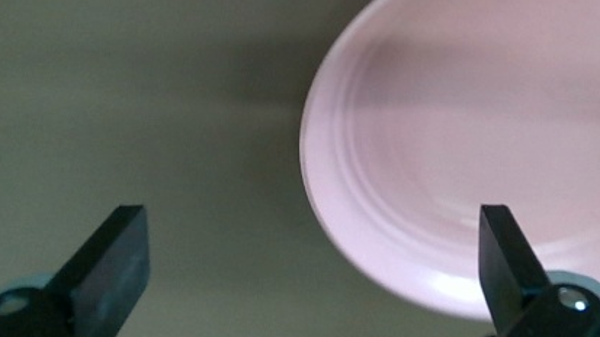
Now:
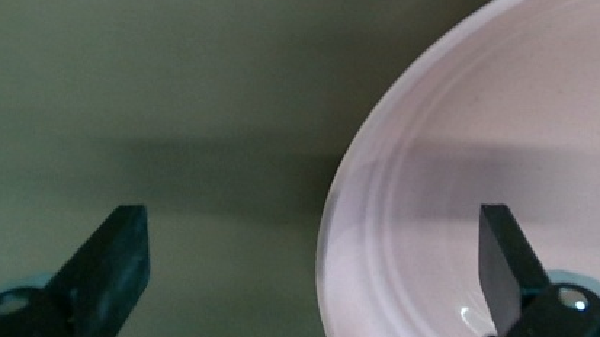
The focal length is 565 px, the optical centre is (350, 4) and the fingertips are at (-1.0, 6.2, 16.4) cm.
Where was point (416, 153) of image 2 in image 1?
[386, 49]
